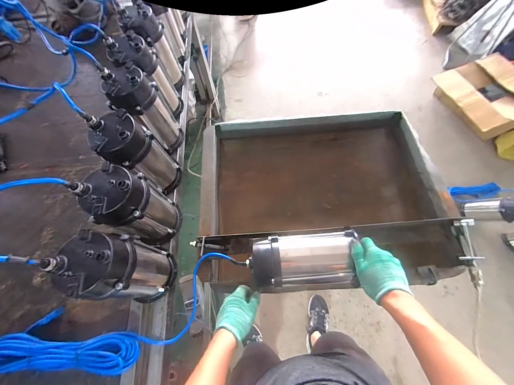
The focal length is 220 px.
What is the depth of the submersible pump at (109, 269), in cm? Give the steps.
Endpoints: (41, 260), (174, 281)
Real size ≈ 30.9 cm
Size in the image = √((174 - 41)² + (281 - 260)²) = 135 px
Depth = focal length × real size / size in the image = 220 × 30.9 / 135 = 50.4 cm
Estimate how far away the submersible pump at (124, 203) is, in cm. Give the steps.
Endpoints: (68, 187), (179, 228)
Real size ≈ 30.3 cm
Size in the image = √((179 - 68)² + (228 - 187)²) = 118 px
Depth = focal length × real size / size in the image = 220 × 30.3 / 118 = 56.5 cm
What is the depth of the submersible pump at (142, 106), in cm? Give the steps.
Endpoints: (99, 71), (182, 138)
Real size ≈ 32.8 cm
Size in the image = √((182 - 99)² + (138 - 71)²) = 107 px
Depth = focal length × real size / size in the image = 220 × 32.8 / 107 = 67.4 cm
